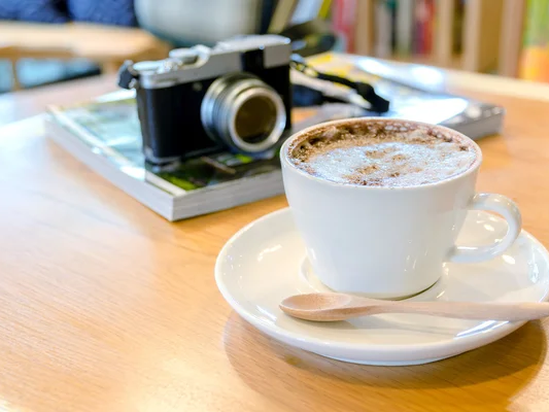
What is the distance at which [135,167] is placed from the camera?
69 centimetres

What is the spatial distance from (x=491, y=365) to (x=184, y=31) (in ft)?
5.91

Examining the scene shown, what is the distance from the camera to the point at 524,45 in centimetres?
203

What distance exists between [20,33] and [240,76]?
6.01 feet

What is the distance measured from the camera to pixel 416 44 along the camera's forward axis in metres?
2.40

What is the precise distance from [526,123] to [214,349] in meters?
0.57

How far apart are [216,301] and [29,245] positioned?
0.20 metres

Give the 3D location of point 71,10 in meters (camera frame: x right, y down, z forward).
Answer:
(-0.75, -0.72, 2.45)

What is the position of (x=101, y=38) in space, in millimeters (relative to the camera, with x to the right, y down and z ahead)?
(-566, -548, 2180)

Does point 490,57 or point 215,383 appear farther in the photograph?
point 490,57

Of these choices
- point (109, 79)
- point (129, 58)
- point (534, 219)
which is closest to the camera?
point (534, 219)

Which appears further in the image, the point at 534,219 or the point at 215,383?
the point at 534,219

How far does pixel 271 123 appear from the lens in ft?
2.37

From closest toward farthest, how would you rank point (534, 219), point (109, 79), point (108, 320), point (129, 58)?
1. point (108, 320)
2. point (534, 219)
3. point (109, 79)
4. point (129, 58)

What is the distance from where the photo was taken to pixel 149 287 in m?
0.51

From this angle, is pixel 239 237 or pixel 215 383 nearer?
pixel 215 383

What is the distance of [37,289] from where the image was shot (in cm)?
51

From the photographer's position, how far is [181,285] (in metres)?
0.51

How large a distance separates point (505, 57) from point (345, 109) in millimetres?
1435

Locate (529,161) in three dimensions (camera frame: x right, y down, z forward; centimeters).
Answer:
(28, -5, 71)

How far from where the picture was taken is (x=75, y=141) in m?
0.77

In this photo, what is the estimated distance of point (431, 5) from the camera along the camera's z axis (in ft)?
7.58

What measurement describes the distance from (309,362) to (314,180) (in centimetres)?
11
